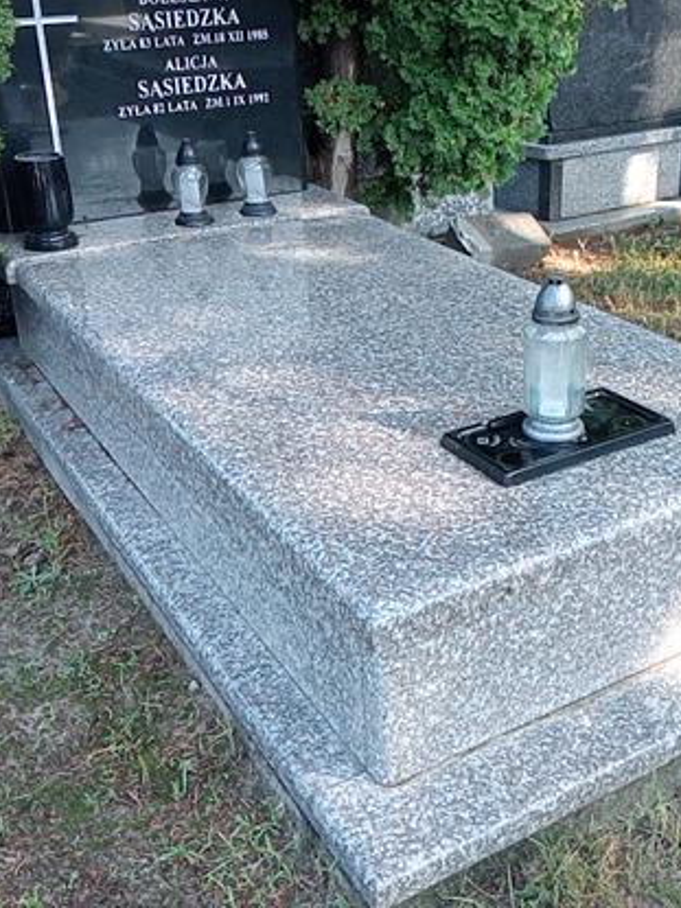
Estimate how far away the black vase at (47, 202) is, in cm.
298.8
